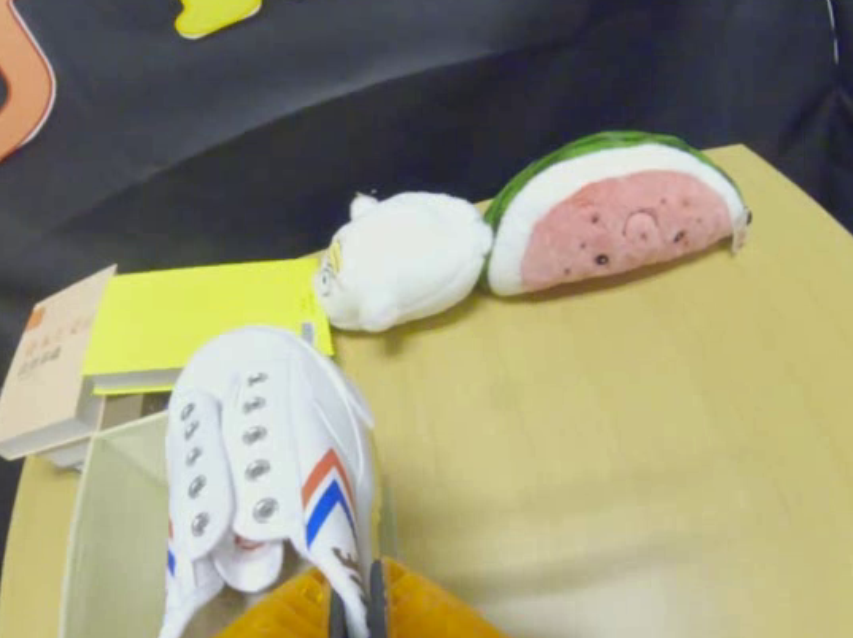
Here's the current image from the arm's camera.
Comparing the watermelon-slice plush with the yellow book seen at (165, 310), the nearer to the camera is the watermelon-slice plush.
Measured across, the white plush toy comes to 163 mm.
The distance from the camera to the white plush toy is 477 mm.
